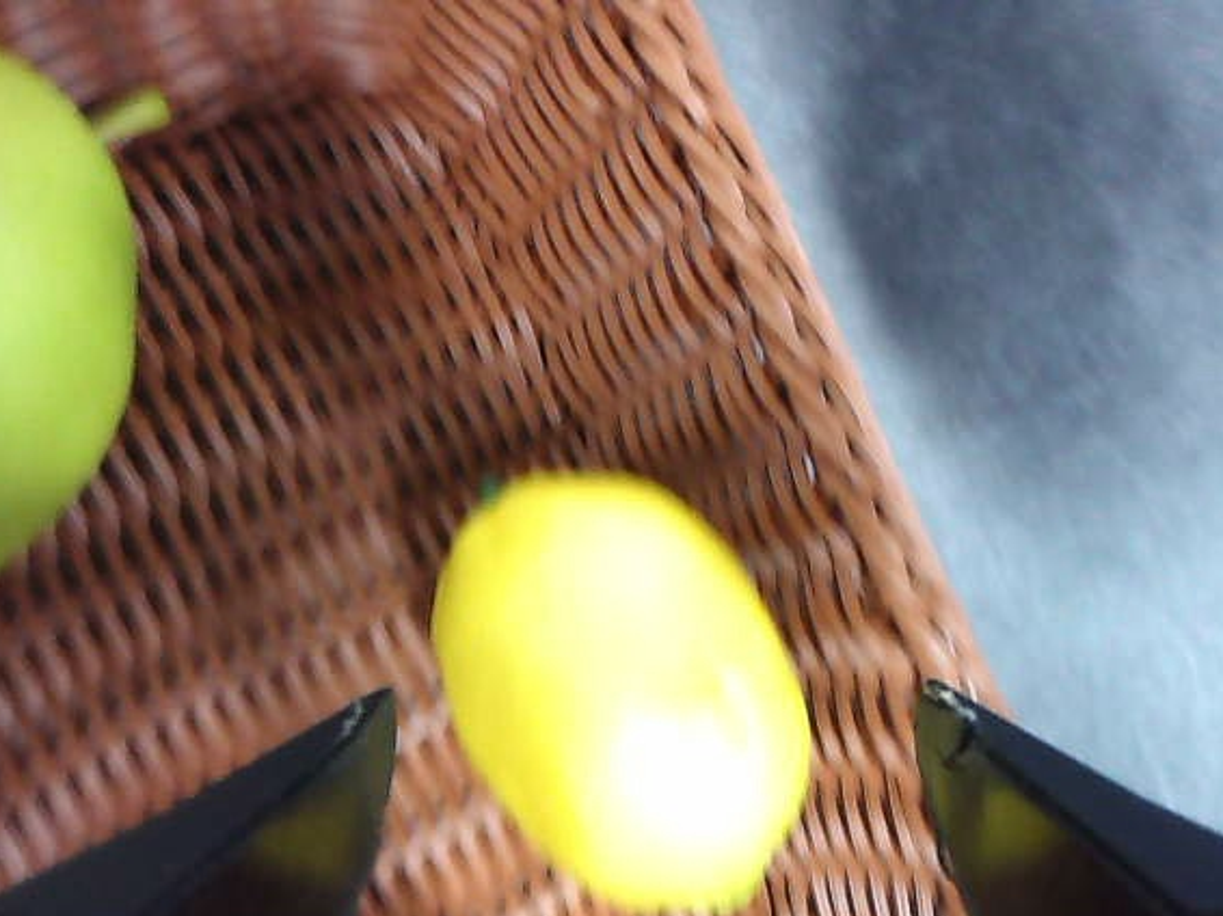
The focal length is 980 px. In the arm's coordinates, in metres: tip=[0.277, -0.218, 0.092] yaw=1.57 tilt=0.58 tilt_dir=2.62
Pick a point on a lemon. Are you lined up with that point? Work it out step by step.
Lemon: at (625, 688)
Going straight down, the gripper lands at: (620, 709)
Error right in the image ≈ 0.001 m
Error up in the image ≈ 0.003 m
Image right, in the arm's axes = (cos(yaw), sin(yaw)) = (cos(1.57), sin(1.57)) = (0.001, 1.000)
Image up, in the arm's axes = (-sin(yaw), cos(yaw)) = (-1.000, 0.001)
Move = error right × image right + error up × image up = 0.001 × (0.001, 1.000) + 0.003 × (-1.000, 0.001) = (-0.003, 0.001) m
New position = tip + move = (0.277, -0.218) + (-0.003, 0.001) = (0.274, -0.217) m
Distance to move = √((-0.003)² + 0.001²) = 0.003 m
Lined up (within 0.02 m)? 0.003 < 0.02, so yes
